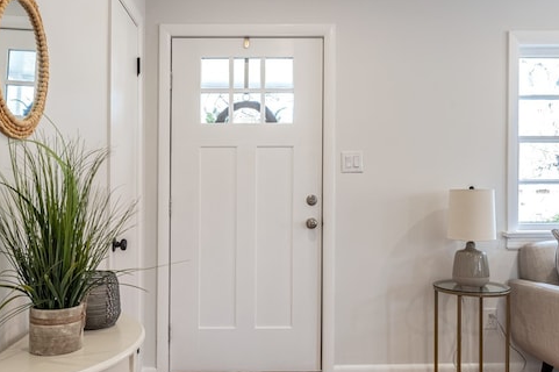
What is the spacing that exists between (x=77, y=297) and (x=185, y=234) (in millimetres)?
1639

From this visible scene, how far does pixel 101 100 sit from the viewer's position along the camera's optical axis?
6.47 feet

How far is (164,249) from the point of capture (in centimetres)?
274

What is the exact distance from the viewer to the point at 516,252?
114 inches

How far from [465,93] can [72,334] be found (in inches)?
98.7

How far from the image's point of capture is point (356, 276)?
2.82 metres

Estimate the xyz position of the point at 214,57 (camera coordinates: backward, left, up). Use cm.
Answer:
(-279, 38, 75)

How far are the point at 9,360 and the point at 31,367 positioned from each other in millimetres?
93

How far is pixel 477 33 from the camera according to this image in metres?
2.86

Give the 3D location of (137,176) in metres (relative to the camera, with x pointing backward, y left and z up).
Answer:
(-2.58, 0.77, 0.05)

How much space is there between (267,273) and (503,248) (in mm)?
1383

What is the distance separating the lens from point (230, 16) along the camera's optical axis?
2763mm

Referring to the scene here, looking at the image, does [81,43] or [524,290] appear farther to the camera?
[524,290]

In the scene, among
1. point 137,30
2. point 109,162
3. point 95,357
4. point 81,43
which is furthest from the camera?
point 137,30

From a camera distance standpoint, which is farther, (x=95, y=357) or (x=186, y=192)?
(x=186, y=192)

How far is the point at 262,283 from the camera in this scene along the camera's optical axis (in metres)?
2.81

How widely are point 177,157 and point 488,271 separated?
181cm

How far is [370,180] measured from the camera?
2.82 m

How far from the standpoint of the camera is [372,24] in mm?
2815

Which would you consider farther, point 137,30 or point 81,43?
point 137,30

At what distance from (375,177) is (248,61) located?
101 centimetres

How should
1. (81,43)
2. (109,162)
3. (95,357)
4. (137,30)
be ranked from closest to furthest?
(95,357), (81,43), (109,162), (137,30)

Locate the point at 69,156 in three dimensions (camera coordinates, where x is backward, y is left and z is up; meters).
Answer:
(-1.60, 0.72, 0.10)
